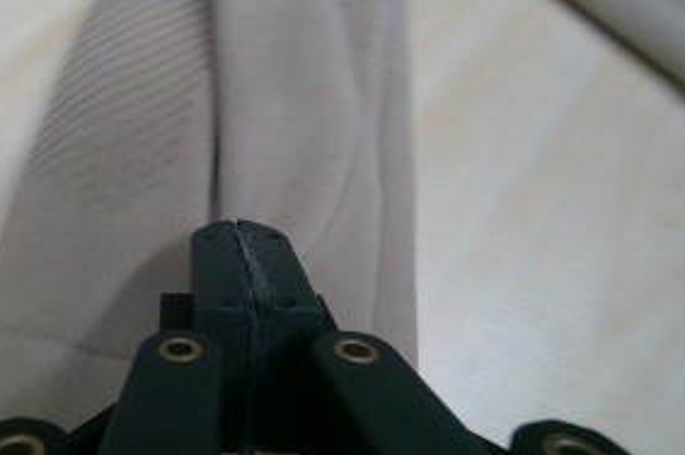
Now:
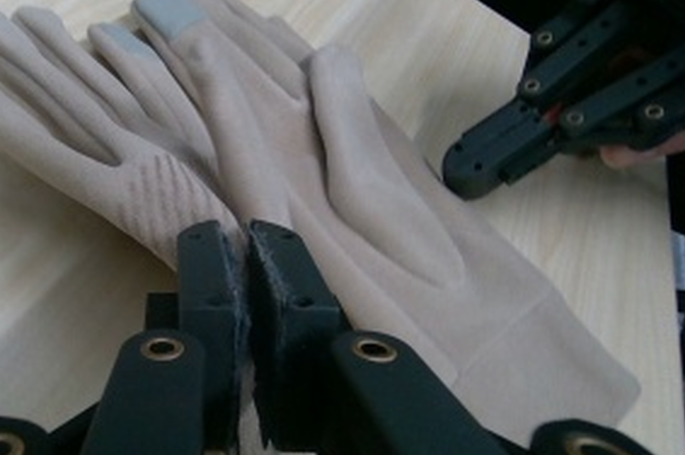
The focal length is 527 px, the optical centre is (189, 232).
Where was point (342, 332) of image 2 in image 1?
on the gripper
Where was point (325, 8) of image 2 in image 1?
out of view
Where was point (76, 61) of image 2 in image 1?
out of view
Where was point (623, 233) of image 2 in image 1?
out of view
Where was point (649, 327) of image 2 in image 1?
out of view
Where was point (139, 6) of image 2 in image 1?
out of view
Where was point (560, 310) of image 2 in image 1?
out of view
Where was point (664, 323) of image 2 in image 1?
out of view
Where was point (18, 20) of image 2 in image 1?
out of view
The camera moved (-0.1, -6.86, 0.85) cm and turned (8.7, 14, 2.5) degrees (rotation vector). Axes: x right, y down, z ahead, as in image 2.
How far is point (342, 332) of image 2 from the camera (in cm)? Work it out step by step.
In image 1: it moves with the camera, so can't triangulate
Depth by eye ≈ 7.6 cm
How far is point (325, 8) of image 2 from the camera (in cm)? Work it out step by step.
In image 1: out of view, so can't triangulate
Depth by eye ≈ 28.6 cm
